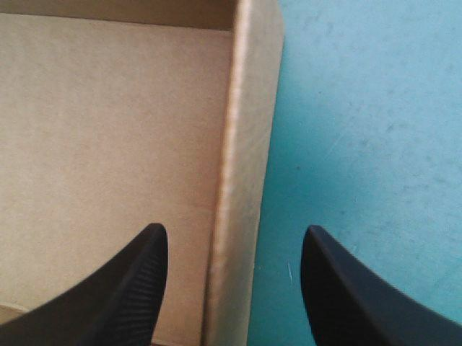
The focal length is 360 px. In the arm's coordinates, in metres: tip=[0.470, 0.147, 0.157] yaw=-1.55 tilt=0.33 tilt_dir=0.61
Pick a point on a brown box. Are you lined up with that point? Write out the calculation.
Brown box: pixel (137, 102)
Where the gripper would land: (255, 209)
Error right in the picture ≈ -0.063 m
Error up in the picture ≈ 0.053 m
Picture right, in the arm's axes = (cos(yaw), sin(yaw)) = (cos(-1.55), sin(-1.55)) = (0.021, -1.000)
Picture up, in the arm's axes = (-sin(yaw), cos(yaw)) = (1.000, 0.021)
Move = error right * picture right + error up * picture up = -0.063 * (0.021, -1.000) + 0.053 * (1.000, 0.021) = (0.052, 0.064) m
Goal = tip + move = (0.470, 0.147) + (0.052, 0.064) = (0.522, 0.211) m
Length of the move = sqrt(0.052^2 + 0.064^2) = 0.082 m
Lined up (within 0.02 m)? 0.082 >= 0.02, so no
